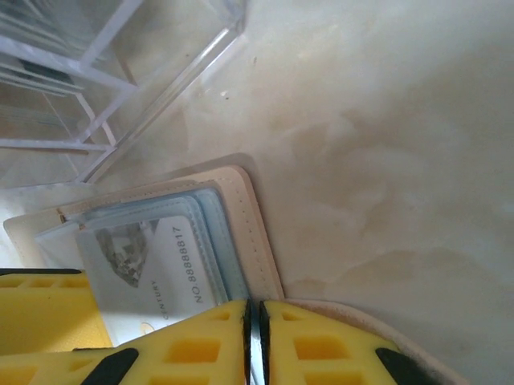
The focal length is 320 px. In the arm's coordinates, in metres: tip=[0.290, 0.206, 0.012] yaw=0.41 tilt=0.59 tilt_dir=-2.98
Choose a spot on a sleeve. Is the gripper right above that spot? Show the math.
Sleeve: at (161, 257)
Going straight down, the gripper lands at: (259, 315)
Error right in the image: about -0.030 m
Error up in the image: about 0.015 m
Image right, in the arm's axes = (cos(yaw), sin(yaw)) = (cos(0.41), sin(0.41)) = (0.917, 0.399)
Image up, in the arm's axes = (-sin(yaw), cos(yaw)) = (-0.399, 0.917)
Move = error right * image right + error up * image up = -0.030 * (0.917, 0.399) + 0.015 * (-0.399, 0.917) = (-0.033, 0.002) m
Goal = tip + move = (0.290, 0.206) + (-0.033, 0.002) = (0.257, 0.208) m
Length of the move = sqrt((-0.033)^2 + 0.002^2) = 0.033 m
Lined up (within 0.02 m)? 0.033 >= 0.02, so no
